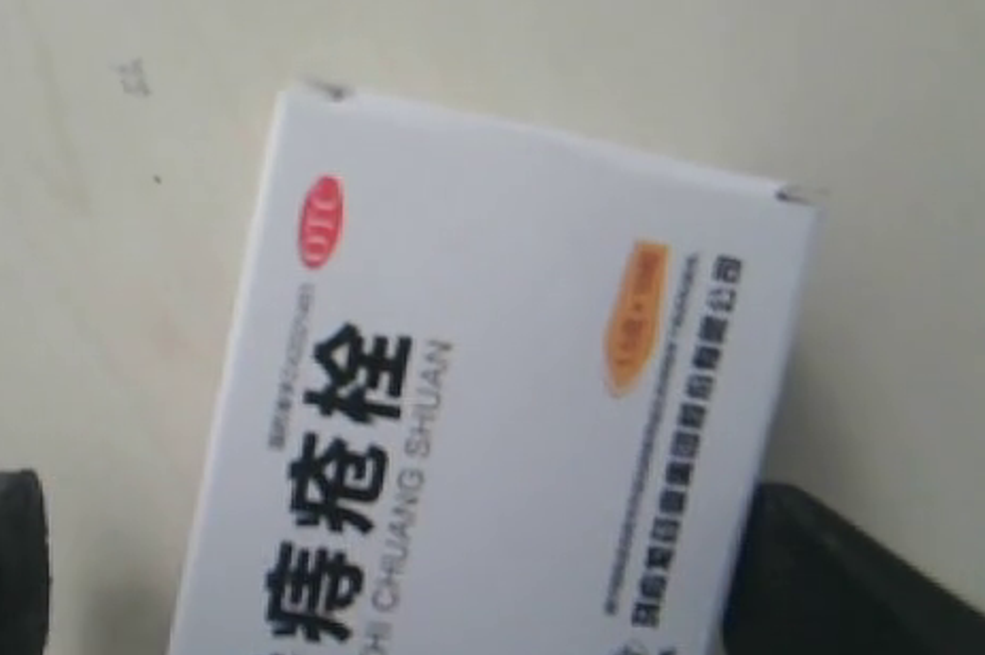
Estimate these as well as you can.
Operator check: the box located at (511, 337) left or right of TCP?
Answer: right
